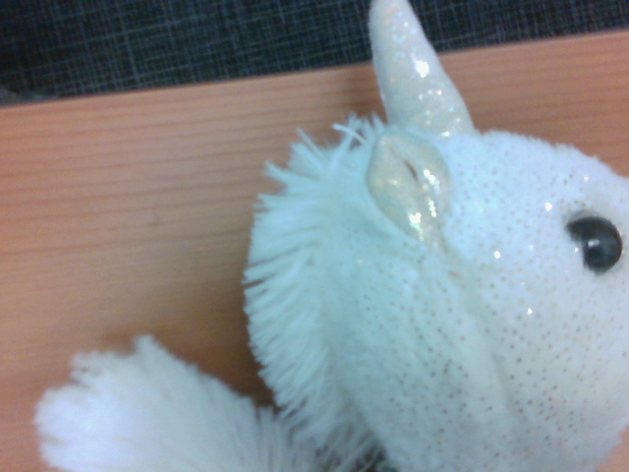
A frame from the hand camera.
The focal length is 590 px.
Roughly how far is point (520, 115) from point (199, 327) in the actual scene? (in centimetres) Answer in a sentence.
That's roughly 9.5 centimetres.
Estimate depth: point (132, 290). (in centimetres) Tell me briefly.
About 14.4 centimetres.
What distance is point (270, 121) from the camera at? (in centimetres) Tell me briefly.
14.5 centimetres, roughly.
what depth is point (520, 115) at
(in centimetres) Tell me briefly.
Roughly 15.0 centimetres from the viewpoint.
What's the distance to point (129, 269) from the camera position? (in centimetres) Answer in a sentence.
Its depth is about 14.4 centimetres.
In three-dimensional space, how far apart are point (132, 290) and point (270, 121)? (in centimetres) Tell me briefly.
Looks like 5.3 centimetres.
